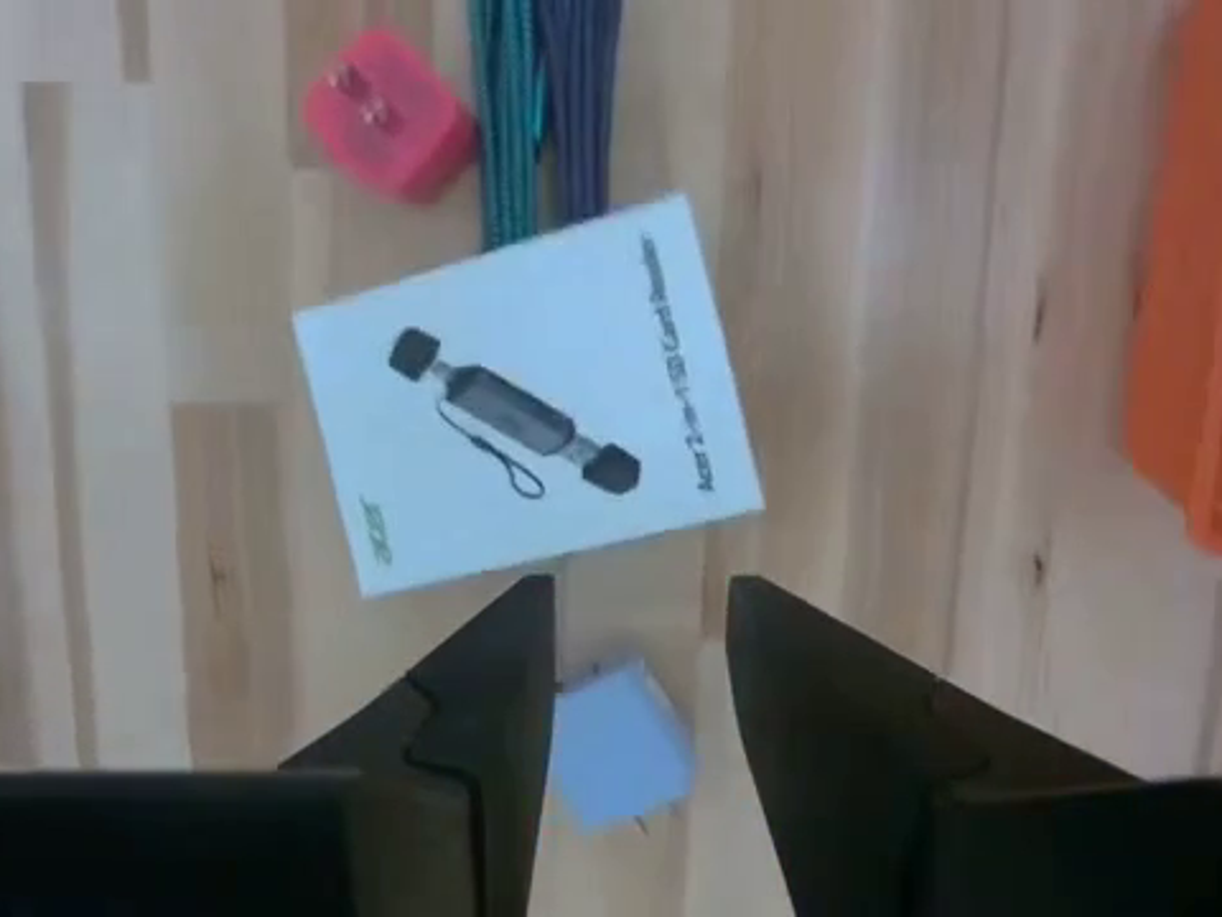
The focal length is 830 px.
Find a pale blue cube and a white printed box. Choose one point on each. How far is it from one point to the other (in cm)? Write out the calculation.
Pale blue cube: at (614, 739), depth ≈ 24.6 cm
White printed box: at (523, 396), depth ≈ 22.0 cm
Gap in the image plane ≈ 10.3 cm
Depth gap = 24.6 − 22.0 = 2.6 cm
Straight-line distance = √(gap in the image plane² + depth gap²) = √(10.3² + 2.6²) = 10.6 cm
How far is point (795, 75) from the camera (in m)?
0.235
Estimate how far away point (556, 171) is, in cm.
23.5
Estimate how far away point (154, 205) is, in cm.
26.1
